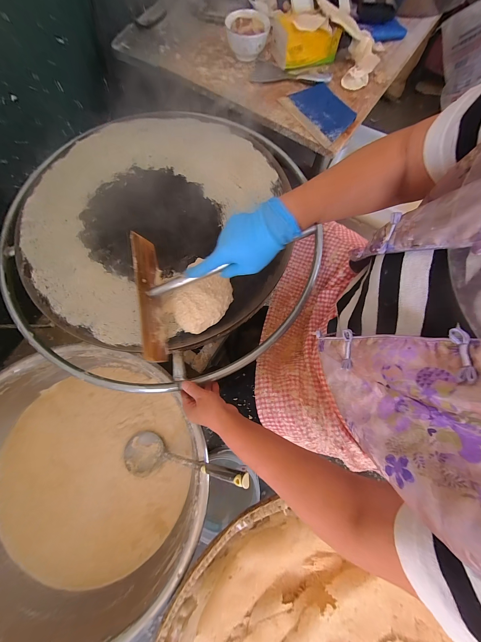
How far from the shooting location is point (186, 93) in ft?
2.132

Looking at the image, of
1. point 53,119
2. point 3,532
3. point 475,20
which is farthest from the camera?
point 475,20

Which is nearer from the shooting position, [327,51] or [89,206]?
[89,206]

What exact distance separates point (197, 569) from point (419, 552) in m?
0.446

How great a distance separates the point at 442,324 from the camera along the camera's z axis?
20.9cm

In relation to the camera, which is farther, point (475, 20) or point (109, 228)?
point (475, 20)

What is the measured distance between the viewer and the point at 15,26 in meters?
0.590

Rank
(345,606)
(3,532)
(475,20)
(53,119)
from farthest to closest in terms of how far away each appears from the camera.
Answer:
(475,20)
(53,119)
(3,532)
(345,606)

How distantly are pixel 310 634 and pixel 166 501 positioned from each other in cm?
36.7

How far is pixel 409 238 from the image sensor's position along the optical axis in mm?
218

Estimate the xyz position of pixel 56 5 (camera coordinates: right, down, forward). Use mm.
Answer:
(-526, -899, 657)

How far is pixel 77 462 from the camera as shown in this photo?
0.608 meters

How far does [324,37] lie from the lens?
1.918ft

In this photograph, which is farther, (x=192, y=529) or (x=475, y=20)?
(x=475, y=20)

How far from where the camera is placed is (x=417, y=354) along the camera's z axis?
185 mm

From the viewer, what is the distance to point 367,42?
583 mm

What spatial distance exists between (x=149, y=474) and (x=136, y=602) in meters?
0.219

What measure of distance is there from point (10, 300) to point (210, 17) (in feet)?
3.256

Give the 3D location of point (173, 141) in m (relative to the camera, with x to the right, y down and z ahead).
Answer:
(-0.158, -0.424, 0.543)

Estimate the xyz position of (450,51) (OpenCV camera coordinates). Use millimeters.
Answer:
(990, -1273, 1086)

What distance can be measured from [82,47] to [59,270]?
846 millimetres

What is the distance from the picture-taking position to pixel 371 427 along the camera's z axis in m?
0.217

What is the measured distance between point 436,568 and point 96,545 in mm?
691
